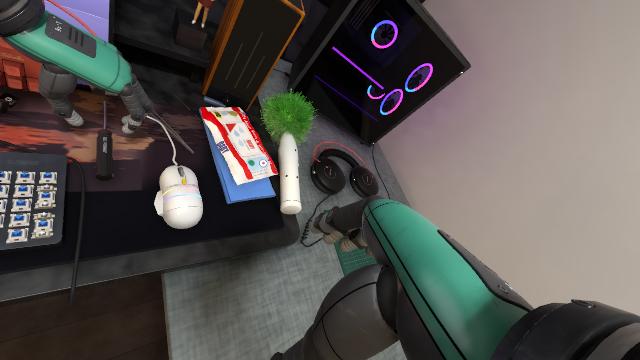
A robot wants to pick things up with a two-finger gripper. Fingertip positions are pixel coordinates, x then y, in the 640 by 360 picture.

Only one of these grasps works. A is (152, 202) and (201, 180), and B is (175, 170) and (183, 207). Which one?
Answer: A

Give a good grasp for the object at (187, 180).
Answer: [[152, 182], [201, 181]]

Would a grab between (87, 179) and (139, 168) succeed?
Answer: No

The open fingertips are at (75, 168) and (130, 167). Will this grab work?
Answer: Yes

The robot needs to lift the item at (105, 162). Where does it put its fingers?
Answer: [[85, 135], [120, 138]]

